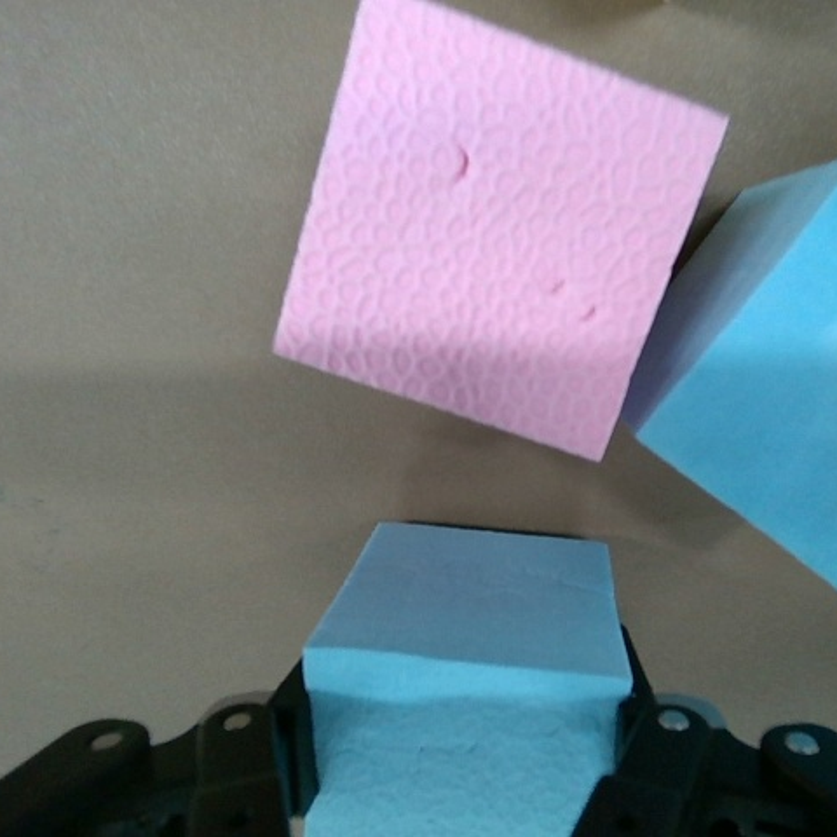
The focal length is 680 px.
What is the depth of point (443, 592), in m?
0.152
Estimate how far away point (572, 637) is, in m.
0.139
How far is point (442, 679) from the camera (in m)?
0.128
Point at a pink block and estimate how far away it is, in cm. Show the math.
Location: (508, 187)
Opposite edges: (430, 403), (548, 49)
Apparent size = sqrt((548 - 430)^2 + (403 - 49)^2) = 373 px
Actual size ≈ 6.2 cm
Distance from the camera = focal length * actual size / apparent size = 680 * 6.2 / 373 = 11.3 cm
